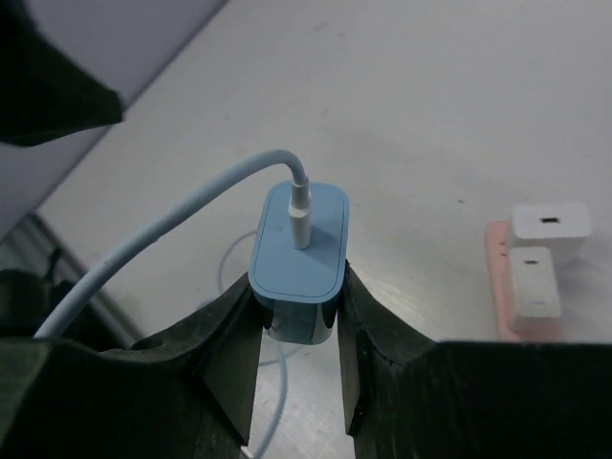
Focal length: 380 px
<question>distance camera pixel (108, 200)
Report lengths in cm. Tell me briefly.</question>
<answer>Measured from the camera, pixel (108, 200) is 59.9 cm away.</answer>
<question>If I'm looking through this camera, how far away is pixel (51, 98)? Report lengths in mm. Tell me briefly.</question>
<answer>The depth of pixel (51, 98) is 184 mm.</answer>
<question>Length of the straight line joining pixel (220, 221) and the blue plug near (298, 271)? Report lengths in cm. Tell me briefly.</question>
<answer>Measured point to point, pixel (220, 221) and the blue plug near (298, 271) are 41.8 cm apart.</answer>
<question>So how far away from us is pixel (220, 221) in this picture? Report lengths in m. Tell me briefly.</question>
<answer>Pixel (220, 221) sits 0.508 m from the camera.</answer>
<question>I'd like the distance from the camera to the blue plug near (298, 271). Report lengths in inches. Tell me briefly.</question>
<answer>Relative to the camera, the blue plug near (298, 271) sits at a depth of 4.3 in.</answer>
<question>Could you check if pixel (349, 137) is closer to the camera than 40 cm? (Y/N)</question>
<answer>N</answer>
